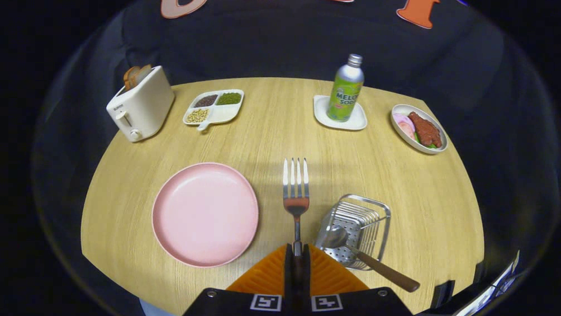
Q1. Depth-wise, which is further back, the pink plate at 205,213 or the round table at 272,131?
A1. The round table.

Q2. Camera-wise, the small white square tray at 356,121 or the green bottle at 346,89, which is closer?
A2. The green bottle.

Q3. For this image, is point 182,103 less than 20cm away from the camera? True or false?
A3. False.

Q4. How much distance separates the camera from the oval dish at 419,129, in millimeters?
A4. Around 385mm.

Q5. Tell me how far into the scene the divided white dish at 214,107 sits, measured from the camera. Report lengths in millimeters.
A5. Around 463mm.

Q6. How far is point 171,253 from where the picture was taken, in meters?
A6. Around 0.217m.

